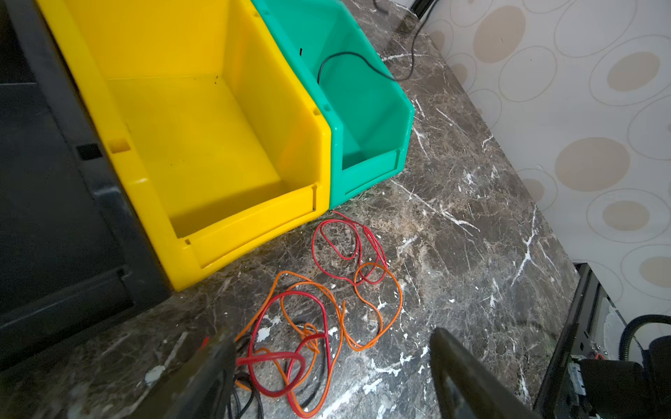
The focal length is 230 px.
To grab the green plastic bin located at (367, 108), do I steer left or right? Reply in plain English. To grasp the green plastic bin located at (367, 108), the jaws have to slide right.
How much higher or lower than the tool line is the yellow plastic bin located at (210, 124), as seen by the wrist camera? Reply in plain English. Relative to where the jaws point in the wrist view, the yellow plastic bin located at (210, 124) is 0.06 m up.
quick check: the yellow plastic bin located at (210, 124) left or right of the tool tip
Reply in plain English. In this image, the yellow plastic bin located at (210, 124) sits on the gripper's left.
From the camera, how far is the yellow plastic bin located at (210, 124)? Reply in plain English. From where the picture was taken, the yellow plastic bin located at (210, 124) is about 0.21 m away.
